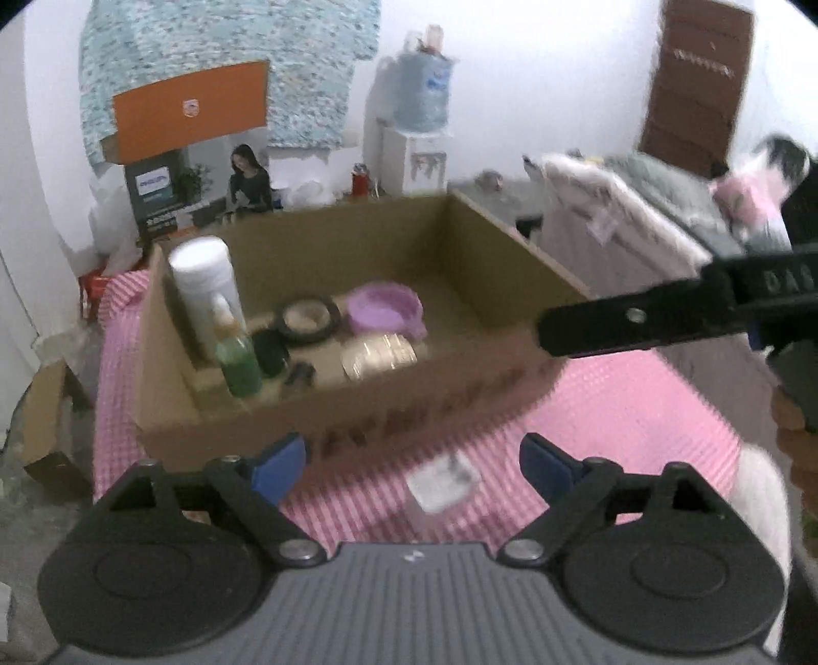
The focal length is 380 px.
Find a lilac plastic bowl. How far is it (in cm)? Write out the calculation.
Location: (379, 306)
Opposite edges: (347, 306), (422, 312)
Span in the image = sqrt((422 - 347)**2 + (312 - 306)**2) = 75 px
True span ~ 7.4 cm
Distance from the camera = focal length * true span / span in the image = 380 * 7.4 / 75 = 37.5 cm
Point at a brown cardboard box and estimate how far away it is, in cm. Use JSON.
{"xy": [481, 282], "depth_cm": 39.3}
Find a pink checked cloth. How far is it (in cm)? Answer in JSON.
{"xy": [623, 407], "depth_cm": 33.9}
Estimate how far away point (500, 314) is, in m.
0.38
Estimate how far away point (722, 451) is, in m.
0.30
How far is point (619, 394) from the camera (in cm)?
35.1
